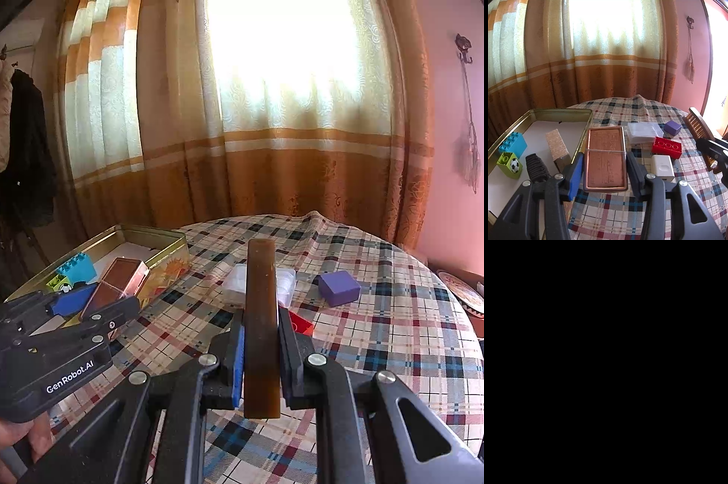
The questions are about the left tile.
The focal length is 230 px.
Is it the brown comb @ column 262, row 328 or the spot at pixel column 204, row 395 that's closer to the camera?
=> I'd say the spot at pixel column 204, row 395.
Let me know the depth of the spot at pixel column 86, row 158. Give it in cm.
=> The spot at pixel column 86, row 158 sits about 105.9 cm away.
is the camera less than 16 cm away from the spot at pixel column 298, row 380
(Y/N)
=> Y
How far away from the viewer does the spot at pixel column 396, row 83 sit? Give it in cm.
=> The depth is 37.1 cm.
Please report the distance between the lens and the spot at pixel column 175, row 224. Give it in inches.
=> It's about 33.9 in away.
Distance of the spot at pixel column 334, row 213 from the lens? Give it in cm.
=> I'd estimate 64.3 cm.
